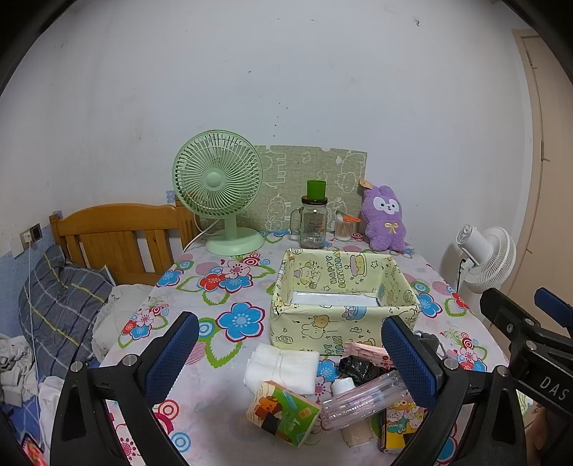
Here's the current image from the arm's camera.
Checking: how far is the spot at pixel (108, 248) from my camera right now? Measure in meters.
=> 0.712 m or so.
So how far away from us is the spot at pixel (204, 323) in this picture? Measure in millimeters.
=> Roughly 342 mm.
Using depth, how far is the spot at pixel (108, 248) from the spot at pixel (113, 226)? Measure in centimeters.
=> I get 11.9 cm.
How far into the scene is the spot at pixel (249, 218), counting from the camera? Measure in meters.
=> It's about 0.722 m away.
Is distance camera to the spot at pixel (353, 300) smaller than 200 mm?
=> nope
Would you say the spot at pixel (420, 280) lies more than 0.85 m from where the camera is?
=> nope
